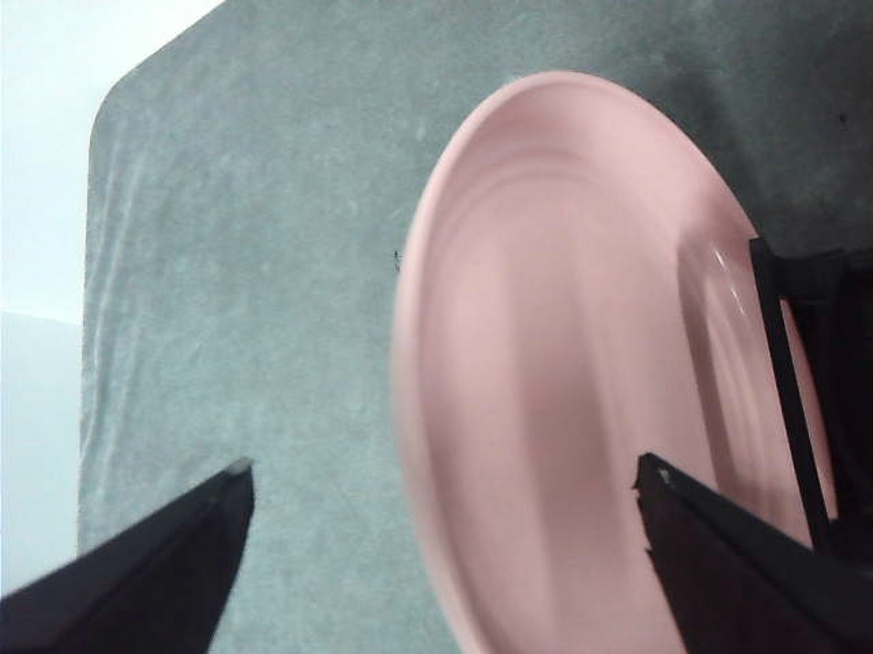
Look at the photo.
the pink plate at (x=580, y=330) lateral offset from jaws = right: 4.2 centimetres
the pink plate at (x=580, y=330) camera distance = 19.9 centimetres
